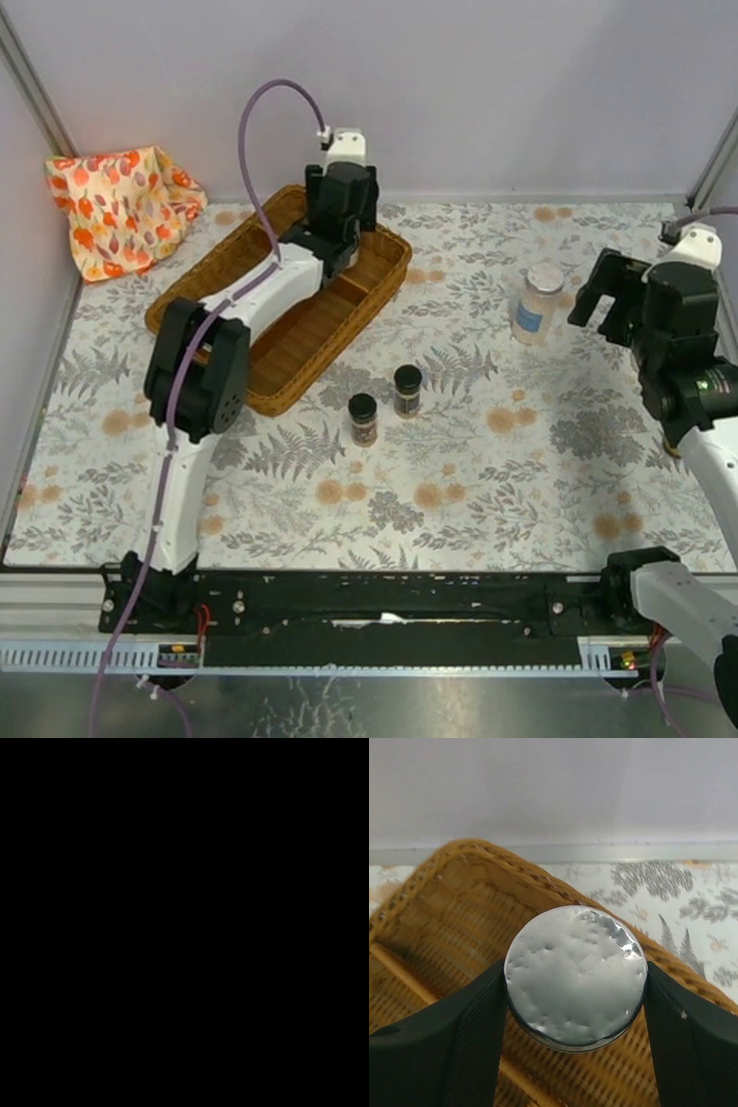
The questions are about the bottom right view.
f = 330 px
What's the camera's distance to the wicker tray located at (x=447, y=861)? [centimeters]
27.8 centimeters.

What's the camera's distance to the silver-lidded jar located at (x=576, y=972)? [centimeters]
12.5 centimeters.

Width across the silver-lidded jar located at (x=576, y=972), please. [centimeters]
5.4 centimeters.

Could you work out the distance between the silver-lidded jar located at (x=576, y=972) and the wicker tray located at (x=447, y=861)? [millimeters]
203 millimeters.

